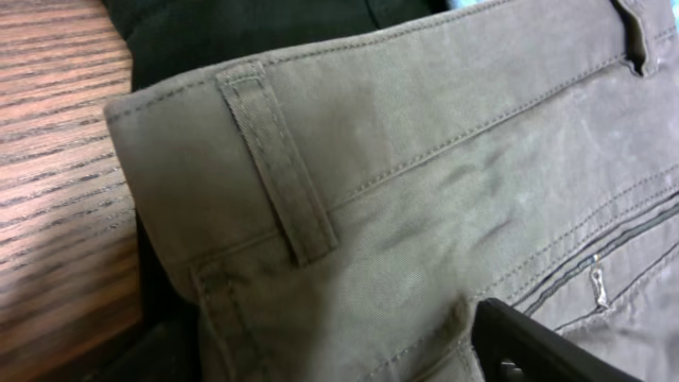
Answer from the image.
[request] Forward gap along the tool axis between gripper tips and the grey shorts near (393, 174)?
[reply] The grey shorts near (393, 174): 17 millimetres.
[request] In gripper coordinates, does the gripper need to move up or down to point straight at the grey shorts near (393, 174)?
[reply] The gripper should go up.
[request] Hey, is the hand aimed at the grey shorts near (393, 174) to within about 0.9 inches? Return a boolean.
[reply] false
